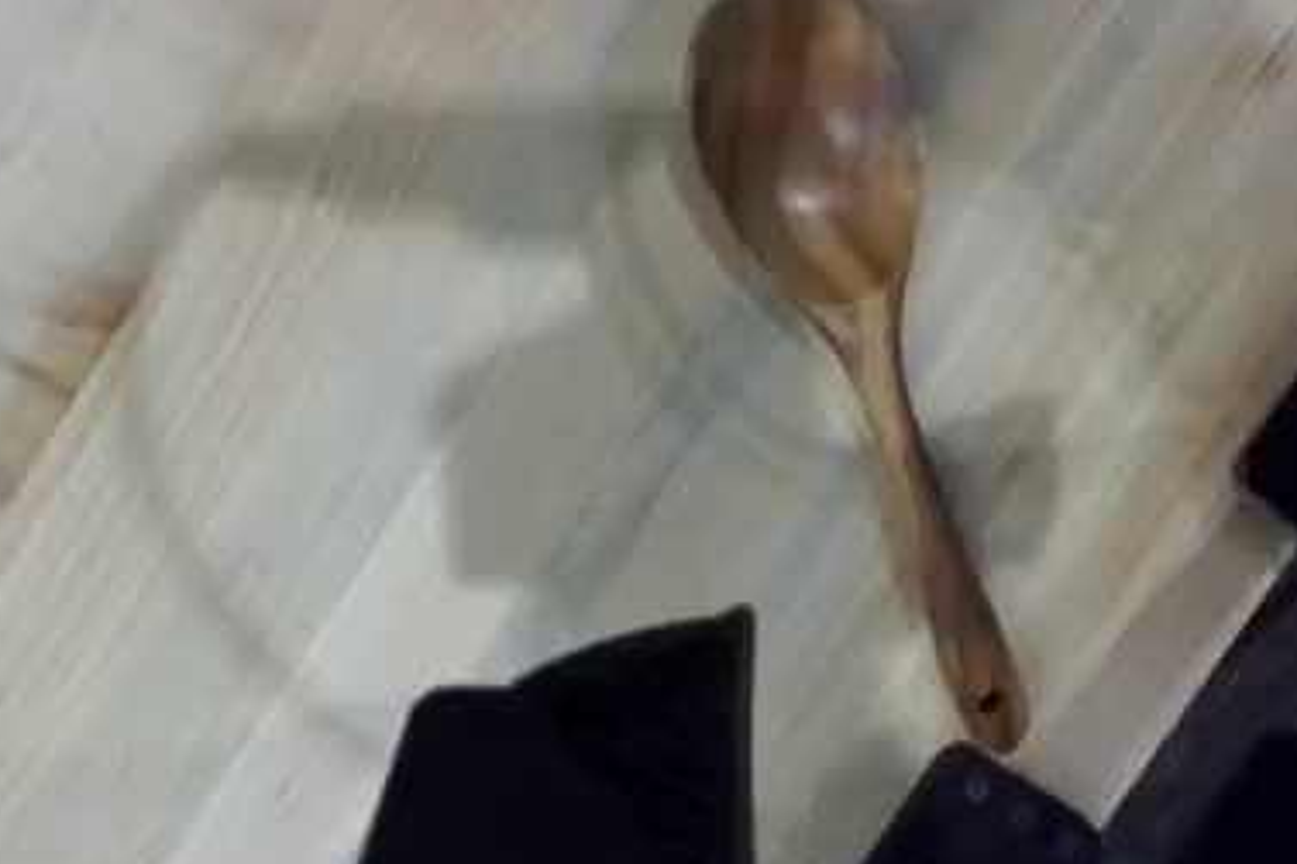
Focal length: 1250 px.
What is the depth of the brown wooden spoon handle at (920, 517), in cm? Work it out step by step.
True size ≈ 15.1 cm
Edges: (855, 333), (1003, 752)
Size in the image = √((1003 - 855)² + (752 - 333)²) = 444 px
Depth = focal length × true size / size in the image = 1250 × 15.1 / 444 = 42.5 cm
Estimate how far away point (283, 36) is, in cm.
35.1
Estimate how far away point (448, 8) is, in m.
0.358
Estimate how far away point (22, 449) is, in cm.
35.7
